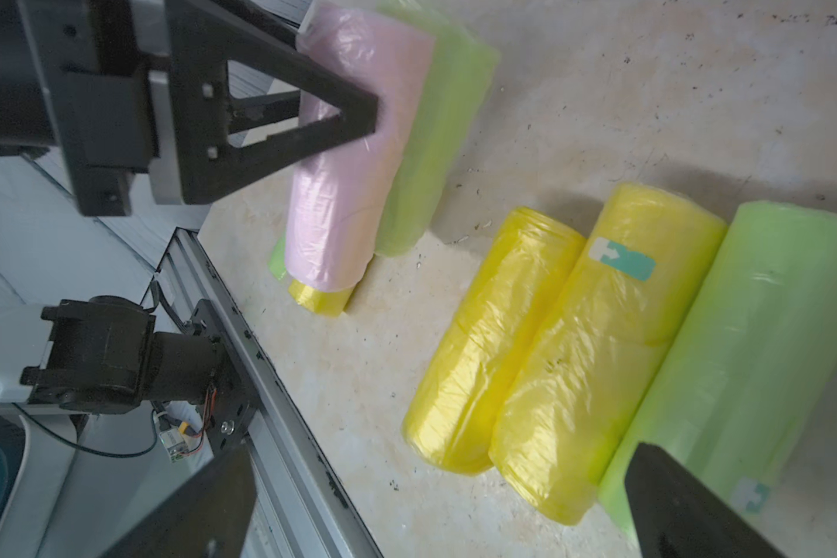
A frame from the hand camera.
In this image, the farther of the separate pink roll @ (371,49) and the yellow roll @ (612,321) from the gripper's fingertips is the separate pink roll.
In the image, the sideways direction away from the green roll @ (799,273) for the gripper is left.
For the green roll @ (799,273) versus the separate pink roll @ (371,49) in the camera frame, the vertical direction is down.
